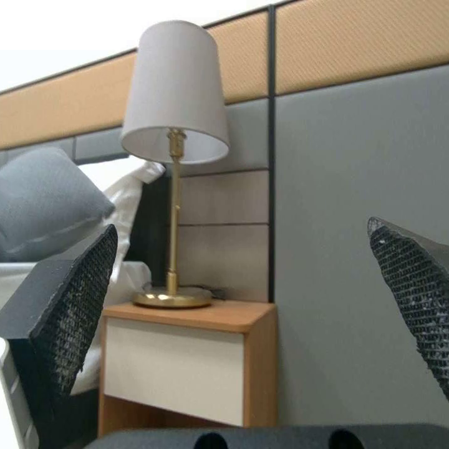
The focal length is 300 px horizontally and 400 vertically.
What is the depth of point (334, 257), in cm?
80.1
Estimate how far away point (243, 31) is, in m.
0.95
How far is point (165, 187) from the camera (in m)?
1.01
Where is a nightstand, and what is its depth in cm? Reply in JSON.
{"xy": [192, 366], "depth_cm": 65.2}
